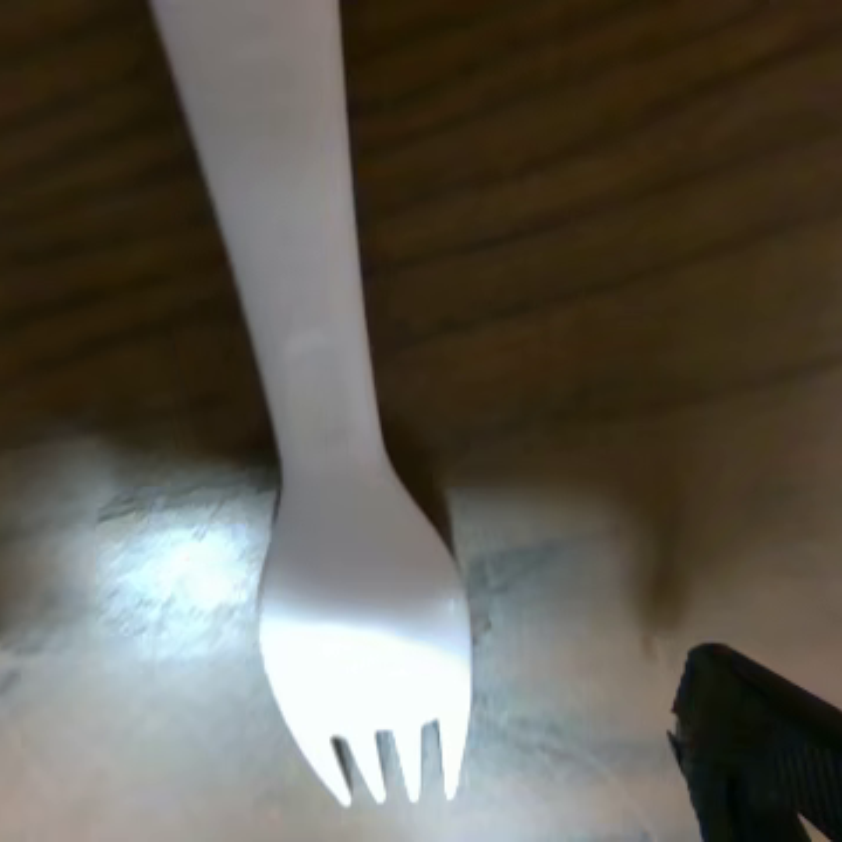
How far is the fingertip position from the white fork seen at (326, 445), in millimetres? Roughly 32 mm.
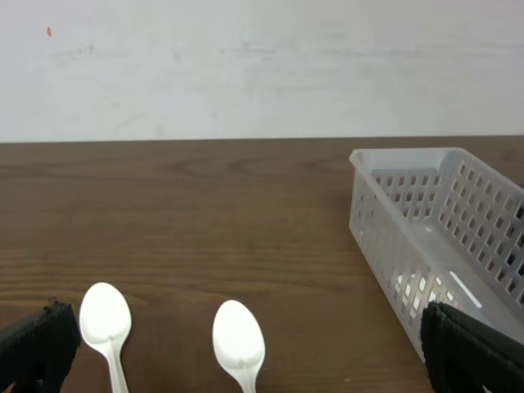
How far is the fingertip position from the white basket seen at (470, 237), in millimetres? Roughly 359 mm.
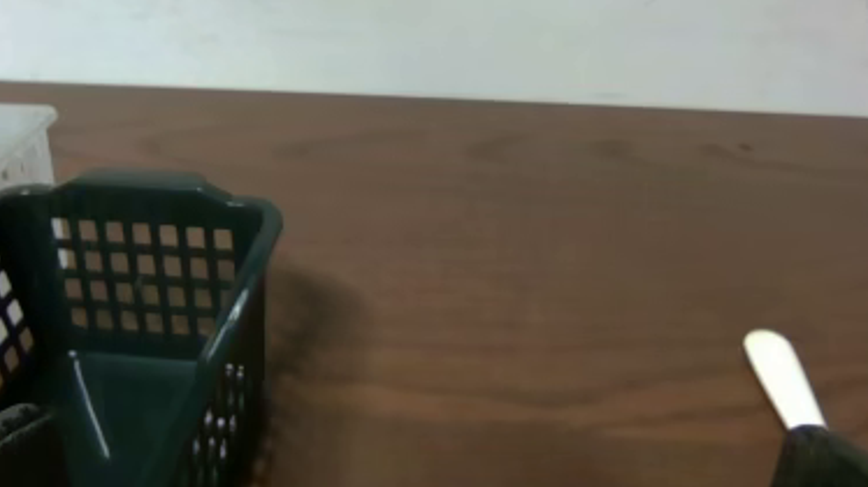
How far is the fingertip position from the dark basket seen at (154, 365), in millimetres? Roughly 282 mm.
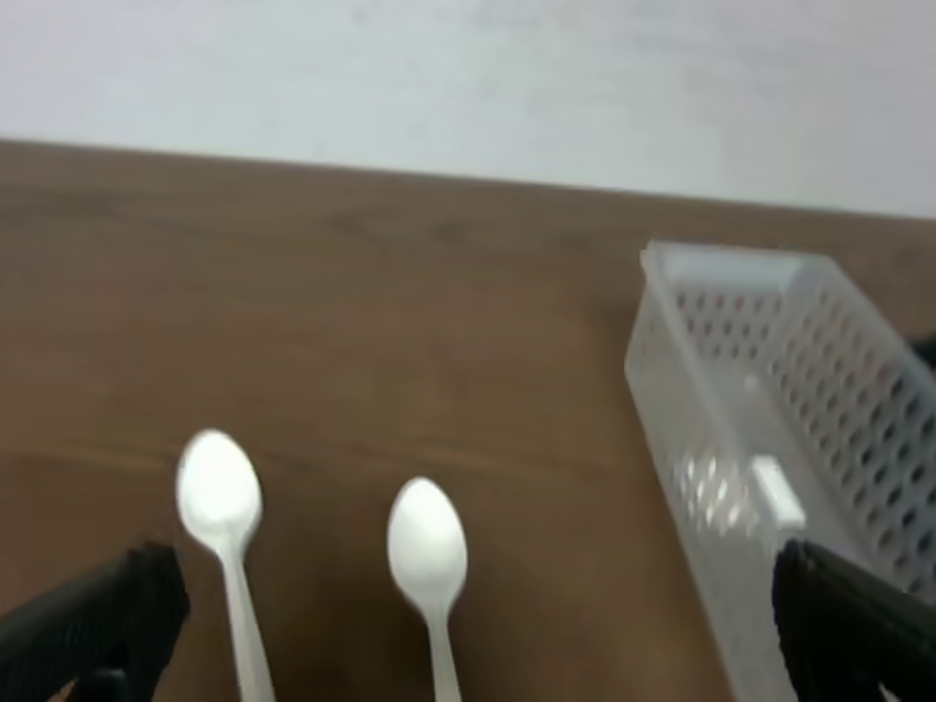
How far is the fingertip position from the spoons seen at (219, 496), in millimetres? Roughly 254 mm.
